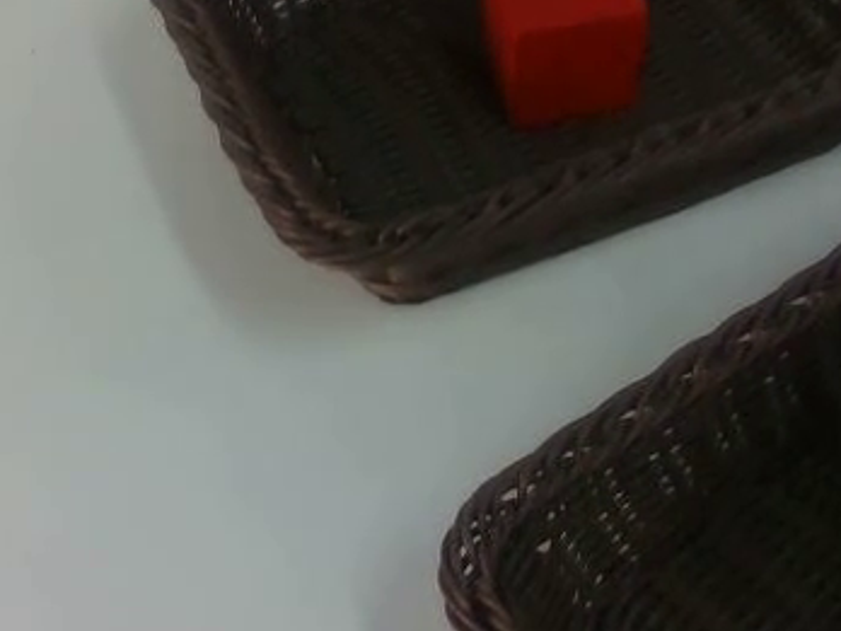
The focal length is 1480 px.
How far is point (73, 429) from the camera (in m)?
0.522
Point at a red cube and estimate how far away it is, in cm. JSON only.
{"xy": [564, 8], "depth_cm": 52.8}
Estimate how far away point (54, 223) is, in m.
0.574
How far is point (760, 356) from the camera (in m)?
0.455
